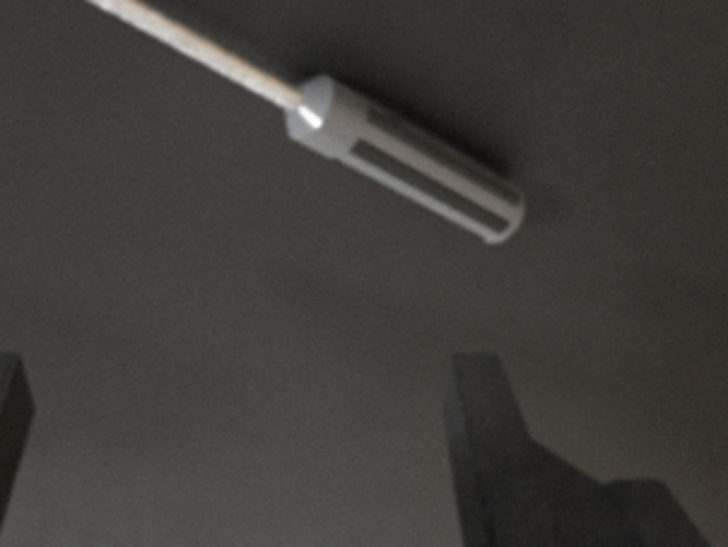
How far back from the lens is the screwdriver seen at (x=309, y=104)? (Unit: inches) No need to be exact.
The screwdriver seen at (x=309, y=104) sits about 5 inches away.
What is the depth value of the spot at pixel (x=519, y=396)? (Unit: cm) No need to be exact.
Roughly 25 centimeters from the viewpoint.
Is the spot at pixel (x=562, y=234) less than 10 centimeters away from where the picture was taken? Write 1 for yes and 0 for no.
0
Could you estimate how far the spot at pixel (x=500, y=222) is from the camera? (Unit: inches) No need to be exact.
Approximately 6 inches.
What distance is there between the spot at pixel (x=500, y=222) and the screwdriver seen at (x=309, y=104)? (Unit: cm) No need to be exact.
It comes to 4 centimeters.
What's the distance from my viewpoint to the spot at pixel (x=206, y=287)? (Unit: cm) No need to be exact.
Close to 20 centimeters.
